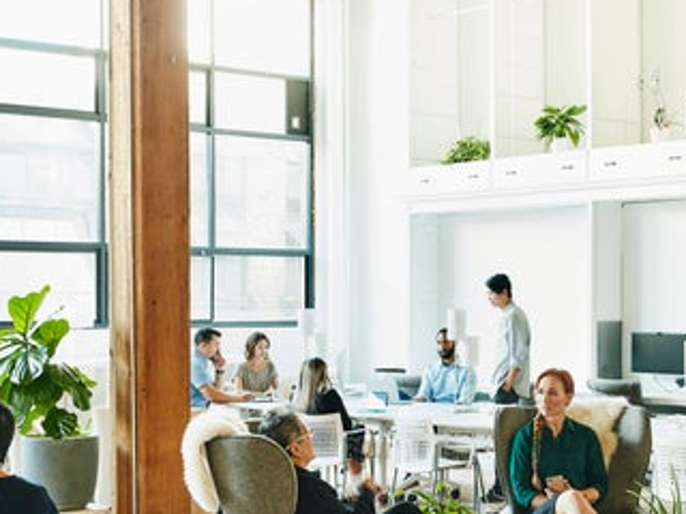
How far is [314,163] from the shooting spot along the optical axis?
13.8 meters

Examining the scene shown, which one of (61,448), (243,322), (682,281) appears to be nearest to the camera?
(61,448)

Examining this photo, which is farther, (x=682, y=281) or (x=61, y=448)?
(x=682, y=281)

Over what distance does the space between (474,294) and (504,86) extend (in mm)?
1961

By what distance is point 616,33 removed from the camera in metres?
11.5

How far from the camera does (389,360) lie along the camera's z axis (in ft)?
42.6

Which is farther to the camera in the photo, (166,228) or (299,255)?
(299,255)

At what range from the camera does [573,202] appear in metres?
11.3

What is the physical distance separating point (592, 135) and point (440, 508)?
5988mm

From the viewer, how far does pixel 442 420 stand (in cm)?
842

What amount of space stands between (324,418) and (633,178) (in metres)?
3.44

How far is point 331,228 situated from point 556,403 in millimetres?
7629

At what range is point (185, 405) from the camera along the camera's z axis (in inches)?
294

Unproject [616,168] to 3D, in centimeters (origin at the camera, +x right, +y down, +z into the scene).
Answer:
(209, -68, 1070)

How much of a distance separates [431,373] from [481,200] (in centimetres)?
217

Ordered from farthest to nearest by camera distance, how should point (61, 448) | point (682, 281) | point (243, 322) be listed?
1. point (243, 322)
2. point (682, 281)
3. point (61, 448)

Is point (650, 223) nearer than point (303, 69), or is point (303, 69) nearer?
point (650, 223)

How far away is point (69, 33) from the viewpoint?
40.3 feet

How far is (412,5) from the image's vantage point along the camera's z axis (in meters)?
12.6

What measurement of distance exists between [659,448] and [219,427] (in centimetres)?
297

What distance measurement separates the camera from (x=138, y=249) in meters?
7.34

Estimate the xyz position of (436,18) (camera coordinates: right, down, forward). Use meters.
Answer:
(0.84, -2.14, 12.73)

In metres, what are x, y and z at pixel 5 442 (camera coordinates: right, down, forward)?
(-1.06, 0.58, 4.49)
